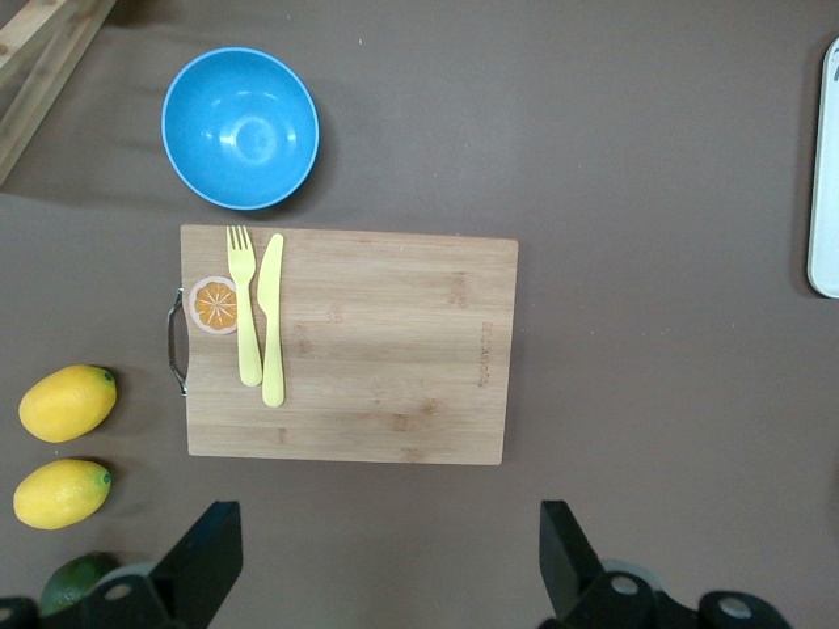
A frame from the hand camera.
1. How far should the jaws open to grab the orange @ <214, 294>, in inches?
approx. 1.8in
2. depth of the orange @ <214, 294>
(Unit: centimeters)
approx. 49.3cm
